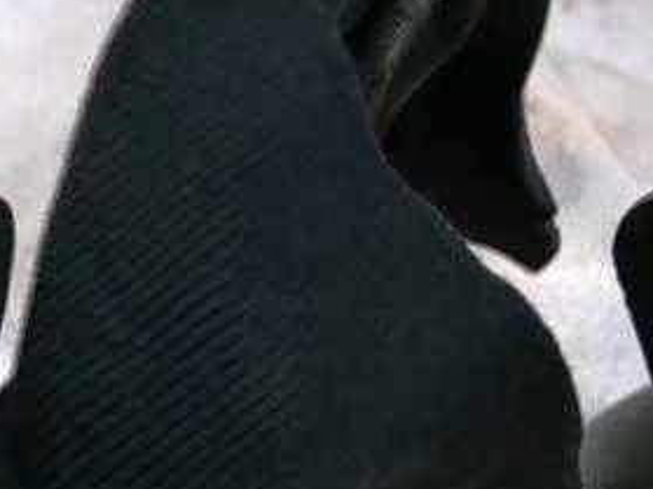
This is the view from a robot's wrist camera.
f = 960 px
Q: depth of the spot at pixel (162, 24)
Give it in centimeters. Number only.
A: 8.7
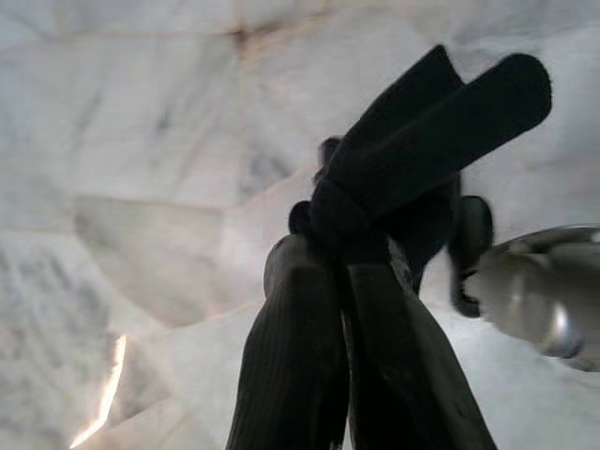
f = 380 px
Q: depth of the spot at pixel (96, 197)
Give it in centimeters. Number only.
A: 84.2
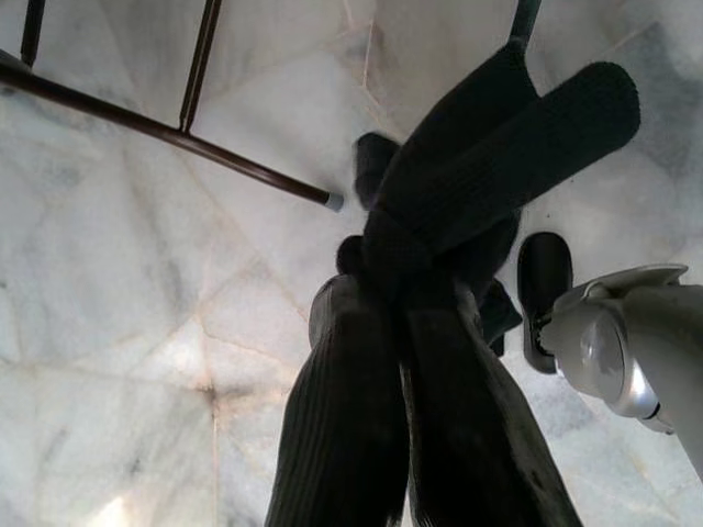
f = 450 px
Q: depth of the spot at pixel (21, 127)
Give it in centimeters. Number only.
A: 81.0
